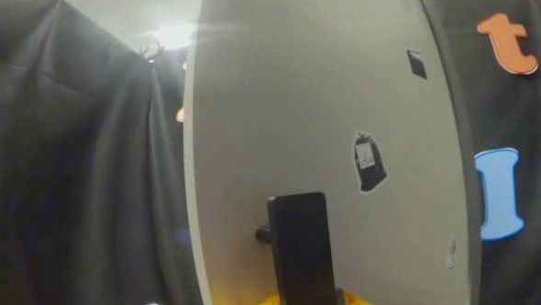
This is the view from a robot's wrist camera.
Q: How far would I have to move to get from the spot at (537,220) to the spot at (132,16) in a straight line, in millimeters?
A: Somewhere around 2706 millimeters.
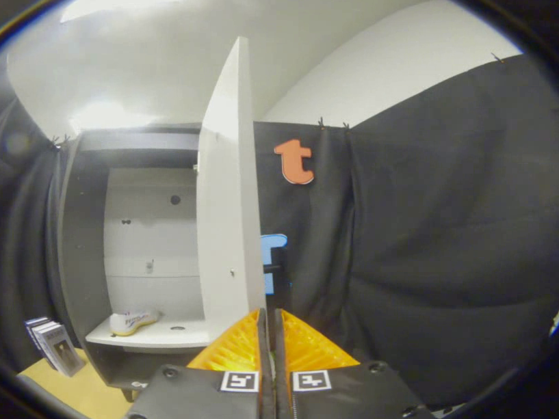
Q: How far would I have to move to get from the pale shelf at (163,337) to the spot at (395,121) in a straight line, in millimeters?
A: Somewhere around 1279 millimeters.
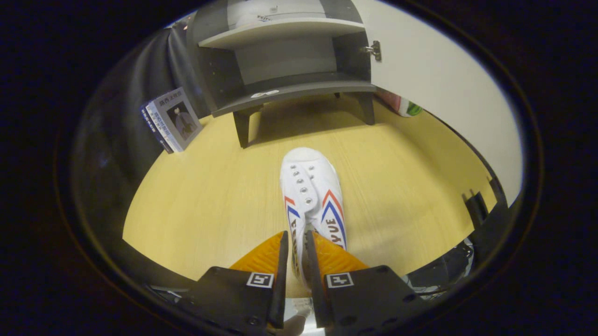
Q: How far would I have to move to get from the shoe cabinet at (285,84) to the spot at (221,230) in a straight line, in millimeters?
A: Somewhere around 393 millimeters.
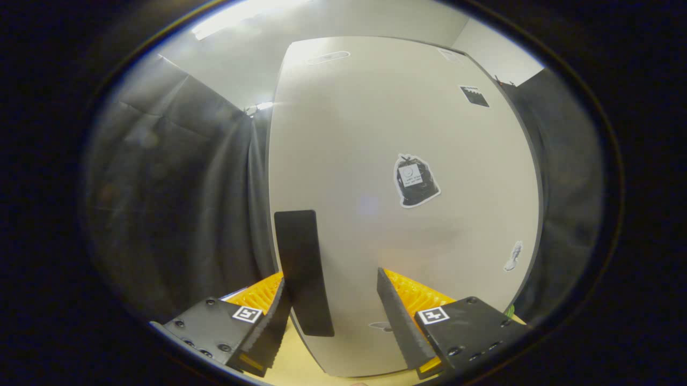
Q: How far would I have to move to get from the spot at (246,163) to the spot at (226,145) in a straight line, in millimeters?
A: Somewhere around 185 millimeters.
